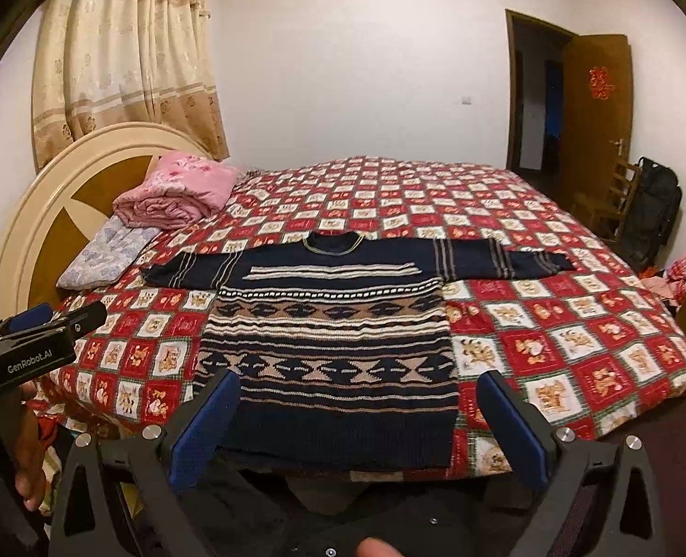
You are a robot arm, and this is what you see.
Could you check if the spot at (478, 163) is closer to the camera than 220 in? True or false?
True.

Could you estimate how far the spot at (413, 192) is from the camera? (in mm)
The spot at (413, 192) sits about 1080 mm away.

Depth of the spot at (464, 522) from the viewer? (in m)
0.22 m, roughly.

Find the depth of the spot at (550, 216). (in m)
It's 0.83 m away.

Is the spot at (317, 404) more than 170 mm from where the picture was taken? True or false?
True.

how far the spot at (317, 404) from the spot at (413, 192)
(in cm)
Approximately 94 cm.

